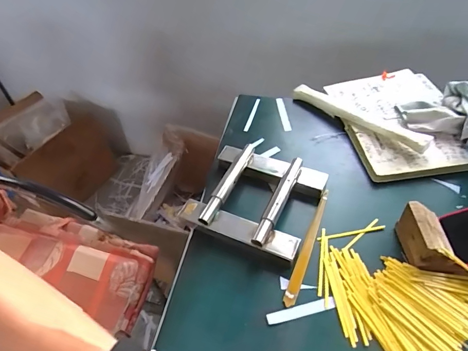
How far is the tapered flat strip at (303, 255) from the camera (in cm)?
53.3
